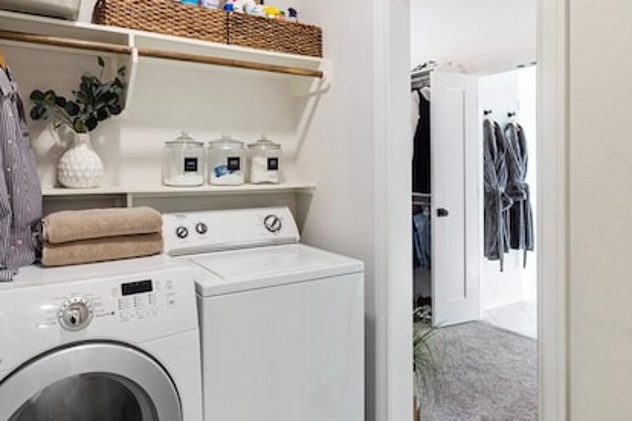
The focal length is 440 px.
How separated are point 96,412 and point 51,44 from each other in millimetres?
1272

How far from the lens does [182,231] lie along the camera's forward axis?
1897mm

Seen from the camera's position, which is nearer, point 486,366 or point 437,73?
point 486,366

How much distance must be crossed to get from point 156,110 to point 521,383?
8.27 feet

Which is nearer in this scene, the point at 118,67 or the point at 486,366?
the point at 118,67

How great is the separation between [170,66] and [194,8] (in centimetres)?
32

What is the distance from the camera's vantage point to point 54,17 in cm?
151

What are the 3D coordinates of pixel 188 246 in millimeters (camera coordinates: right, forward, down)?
(-554, 1902, 152)

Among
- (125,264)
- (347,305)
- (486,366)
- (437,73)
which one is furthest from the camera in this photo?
(437,73)

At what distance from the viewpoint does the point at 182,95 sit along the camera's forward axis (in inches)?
81.3

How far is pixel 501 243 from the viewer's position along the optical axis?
152 inches

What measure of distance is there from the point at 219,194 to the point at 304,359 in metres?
0.92

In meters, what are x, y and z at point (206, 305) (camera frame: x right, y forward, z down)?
(-0.36, 1.44, 0.31)

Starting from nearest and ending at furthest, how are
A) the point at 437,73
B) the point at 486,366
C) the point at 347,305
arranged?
the point at 347,305 < the point at 486,366 < the point at 437,73

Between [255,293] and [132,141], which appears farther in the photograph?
[132,141]

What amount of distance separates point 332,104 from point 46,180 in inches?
50.9

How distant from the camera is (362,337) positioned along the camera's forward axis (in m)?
1.80

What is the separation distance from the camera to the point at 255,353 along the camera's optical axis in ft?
5.06

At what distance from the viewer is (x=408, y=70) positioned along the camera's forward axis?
185 cm

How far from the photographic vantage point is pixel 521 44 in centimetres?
334

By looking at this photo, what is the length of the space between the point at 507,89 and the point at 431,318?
84.3 inches

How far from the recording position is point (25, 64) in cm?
170

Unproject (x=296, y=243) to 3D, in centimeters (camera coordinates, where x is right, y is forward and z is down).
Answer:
(-10, 222, 16)
